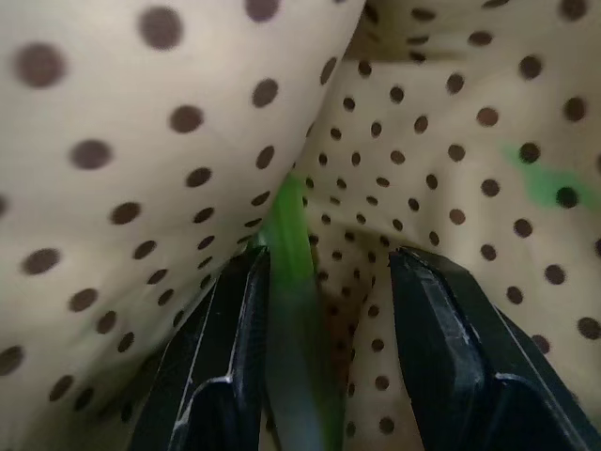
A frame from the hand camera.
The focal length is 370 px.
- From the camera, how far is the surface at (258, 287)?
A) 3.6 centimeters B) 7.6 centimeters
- B
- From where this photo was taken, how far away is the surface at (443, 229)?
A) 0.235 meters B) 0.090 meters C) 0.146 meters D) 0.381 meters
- B
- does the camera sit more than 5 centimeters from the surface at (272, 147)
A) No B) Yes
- B
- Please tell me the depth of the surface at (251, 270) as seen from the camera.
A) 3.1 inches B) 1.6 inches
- A
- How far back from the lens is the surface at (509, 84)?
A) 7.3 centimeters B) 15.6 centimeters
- A
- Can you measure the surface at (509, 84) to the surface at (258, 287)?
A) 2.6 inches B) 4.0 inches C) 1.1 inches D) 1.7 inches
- A
